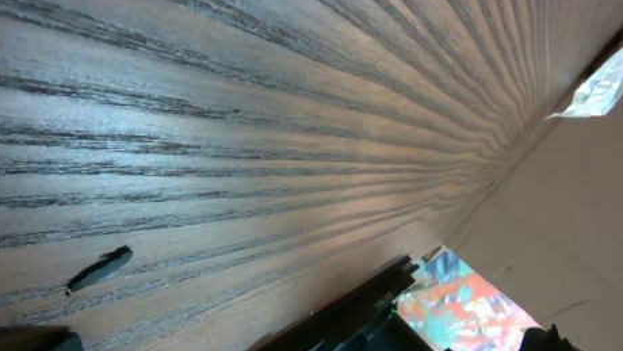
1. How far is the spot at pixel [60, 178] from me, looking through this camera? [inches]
Approx. 2.4 inches.
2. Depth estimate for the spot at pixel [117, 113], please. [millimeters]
Approx. 61 millimeters.
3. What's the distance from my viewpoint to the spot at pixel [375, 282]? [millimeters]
Approx. 412 millimeters.
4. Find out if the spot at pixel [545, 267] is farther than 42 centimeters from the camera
Yep.
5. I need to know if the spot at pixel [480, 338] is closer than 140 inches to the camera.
Yep.
